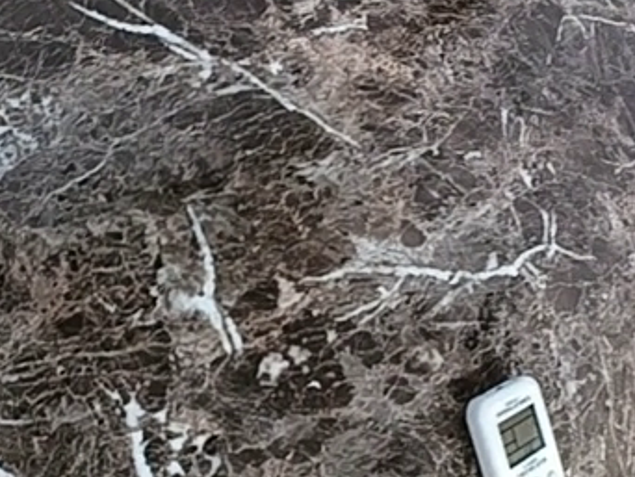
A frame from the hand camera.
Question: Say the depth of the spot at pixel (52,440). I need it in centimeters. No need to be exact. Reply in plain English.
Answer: The camera is separated from the spot at pixel (52,440) by 23 cm.

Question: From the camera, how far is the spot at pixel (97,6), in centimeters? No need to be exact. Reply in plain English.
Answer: The distance between the lens and the spot at pixel (97,6) is 30 cm.

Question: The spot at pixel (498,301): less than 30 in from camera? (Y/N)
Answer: Y

